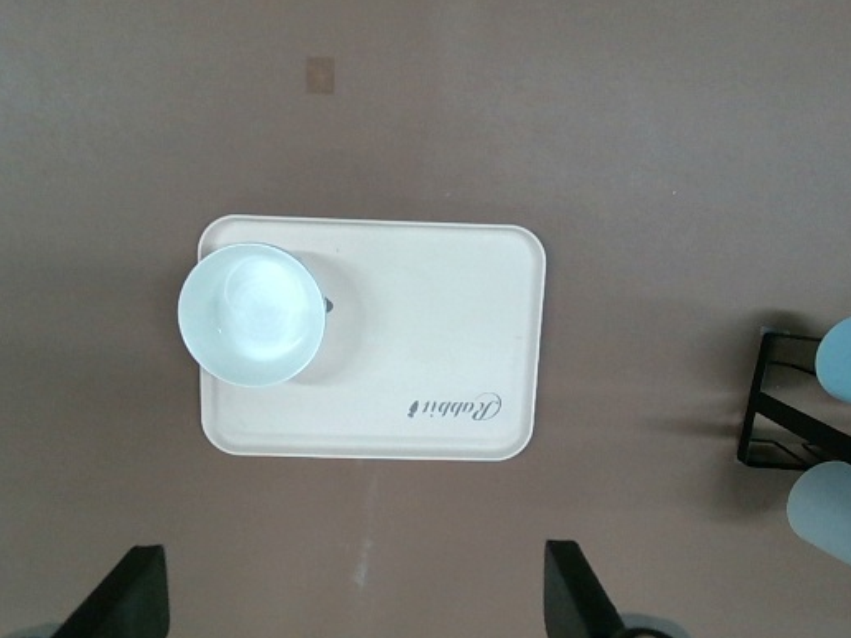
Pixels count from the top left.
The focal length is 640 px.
the white cup @ [249, 312] est. width:
12 cm
the tray @ [427, 309] z-depth:
58 cm
